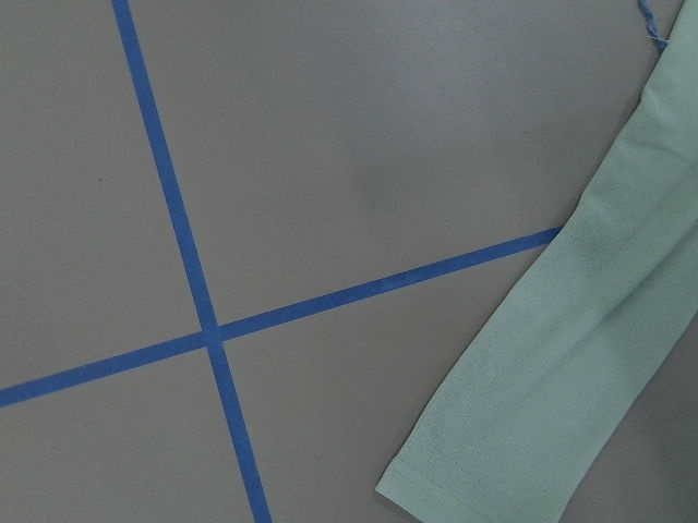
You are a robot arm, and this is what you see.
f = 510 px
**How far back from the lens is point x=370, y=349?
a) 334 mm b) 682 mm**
a) 334 mm

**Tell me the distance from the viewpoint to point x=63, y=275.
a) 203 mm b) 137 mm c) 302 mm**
c) 302 mm

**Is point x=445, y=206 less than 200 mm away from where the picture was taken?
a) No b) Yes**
a) No

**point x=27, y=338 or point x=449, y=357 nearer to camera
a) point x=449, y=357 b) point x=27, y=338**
b) point x=27, y=338

